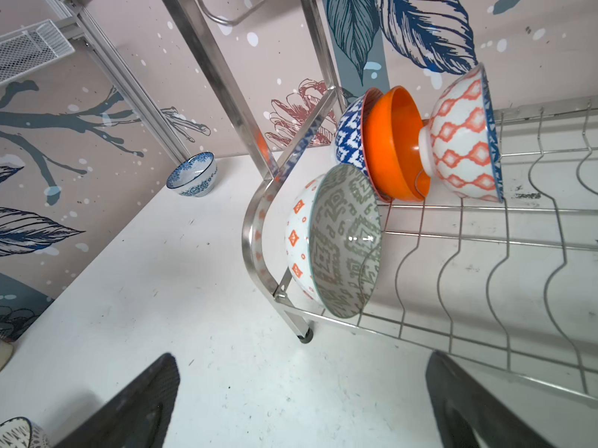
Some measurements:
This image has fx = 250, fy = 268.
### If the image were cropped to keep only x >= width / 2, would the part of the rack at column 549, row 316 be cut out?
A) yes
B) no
B

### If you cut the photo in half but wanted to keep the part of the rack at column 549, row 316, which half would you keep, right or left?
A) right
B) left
A

